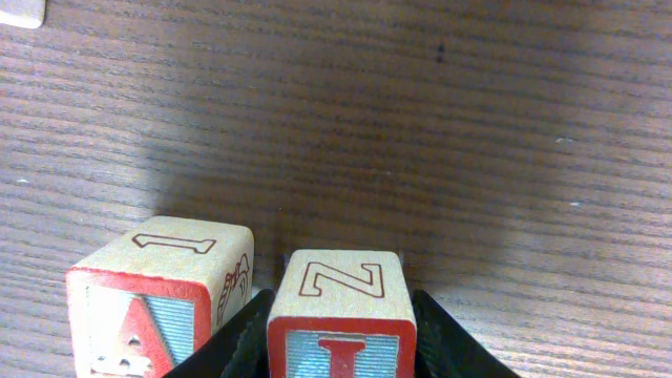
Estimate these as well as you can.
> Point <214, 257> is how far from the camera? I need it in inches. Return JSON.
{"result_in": 3.0}
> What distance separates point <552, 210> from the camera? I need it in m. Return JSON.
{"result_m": 0.090}
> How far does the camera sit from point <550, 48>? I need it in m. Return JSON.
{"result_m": 0.080}
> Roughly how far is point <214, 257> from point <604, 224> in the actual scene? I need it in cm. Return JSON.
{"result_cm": 10.0}
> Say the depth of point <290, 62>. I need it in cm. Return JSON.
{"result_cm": 8.3}
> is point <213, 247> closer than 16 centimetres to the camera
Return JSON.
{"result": true}
